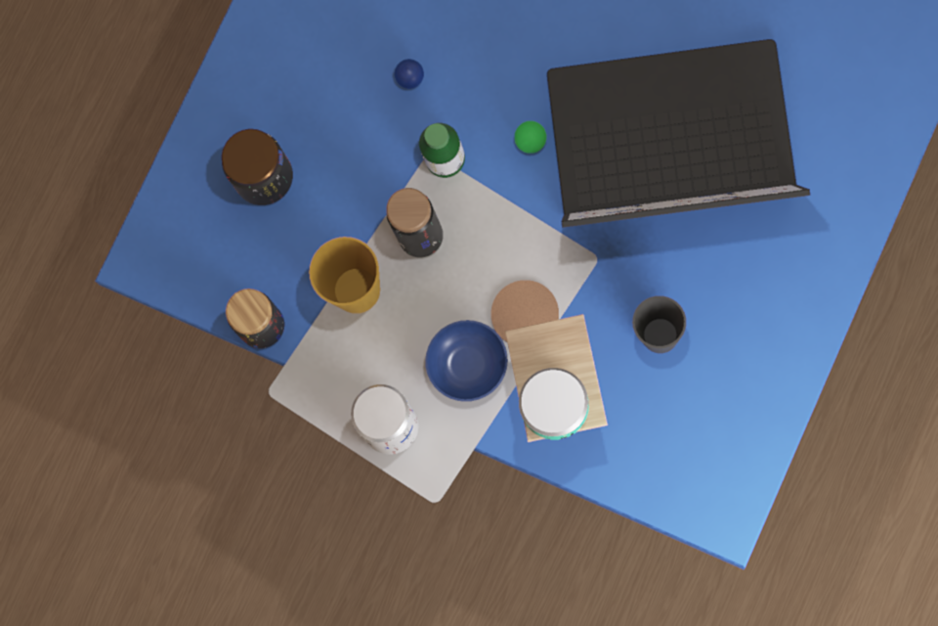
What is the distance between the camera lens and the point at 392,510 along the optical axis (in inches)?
144.57

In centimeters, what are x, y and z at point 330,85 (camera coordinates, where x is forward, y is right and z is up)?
(308.0, -18.6, 30.6)

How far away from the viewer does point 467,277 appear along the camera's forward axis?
300.6cm

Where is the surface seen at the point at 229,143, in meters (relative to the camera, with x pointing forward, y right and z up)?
(2.966, -0.311, 0.220)

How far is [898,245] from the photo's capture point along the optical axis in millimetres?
3684

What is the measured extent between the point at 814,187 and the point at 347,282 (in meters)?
0.62

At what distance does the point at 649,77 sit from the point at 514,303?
0.35 meters

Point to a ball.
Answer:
(530, 137)

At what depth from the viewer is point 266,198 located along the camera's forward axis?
3.02 metres

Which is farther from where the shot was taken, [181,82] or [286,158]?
[181,82]

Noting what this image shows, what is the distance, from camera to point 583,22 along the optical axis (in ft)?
10.06

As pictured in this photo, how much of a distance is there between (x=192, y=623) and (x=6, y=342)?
1.861ft

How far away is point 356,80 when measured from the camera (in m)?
3.08

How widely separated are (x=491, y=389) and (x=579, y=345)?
0.542 ft

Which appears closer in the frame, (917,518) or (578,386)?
(578,386)

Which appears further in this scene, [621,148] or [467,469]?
[467,469]

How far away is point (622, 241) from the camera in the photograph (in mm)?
2998

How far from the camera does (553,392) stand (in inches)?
109.71
